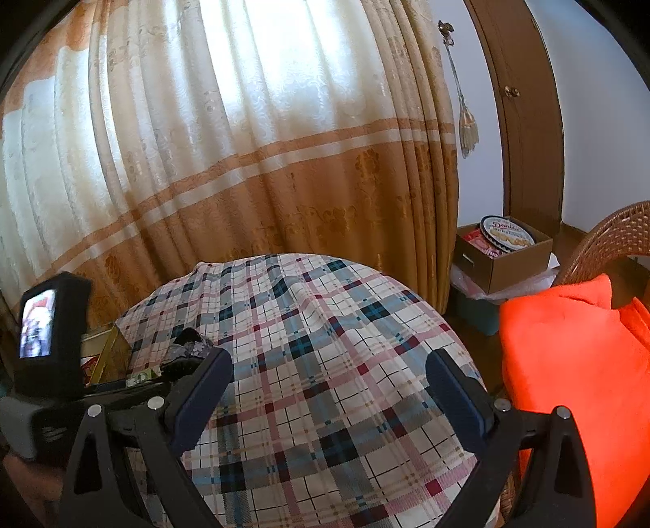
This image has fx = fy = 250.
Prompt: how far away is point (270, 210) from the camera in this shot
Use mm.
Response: 580 millimetres.

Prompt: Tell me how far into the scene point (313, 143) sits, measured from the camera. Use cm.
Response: 57.3 centimetres.

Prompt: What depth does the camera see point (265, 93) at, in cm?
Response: 44.6 centimetres.

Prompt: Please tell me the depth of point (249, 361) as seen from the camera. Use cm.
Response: 22.8 centimetres.

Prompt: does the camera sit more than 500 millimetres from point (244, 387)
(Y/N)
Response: N.

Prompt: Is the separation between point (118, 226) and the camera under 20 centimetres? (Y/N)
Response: N.

